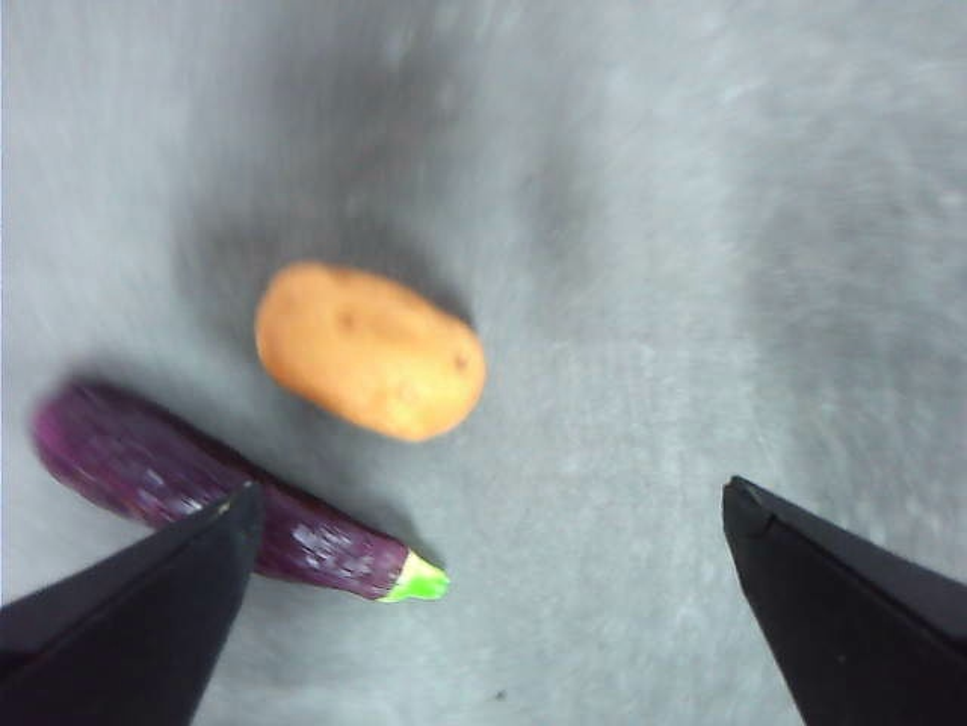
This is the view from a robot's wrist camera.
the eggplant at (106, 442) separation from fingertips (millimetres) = 182
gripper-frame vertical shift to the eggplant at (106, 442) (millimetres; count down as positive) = 42
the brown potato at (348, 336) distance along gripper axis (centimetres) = 12.8
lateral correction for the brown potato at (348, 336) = left
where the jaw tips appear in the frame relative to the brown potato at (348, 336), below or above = below
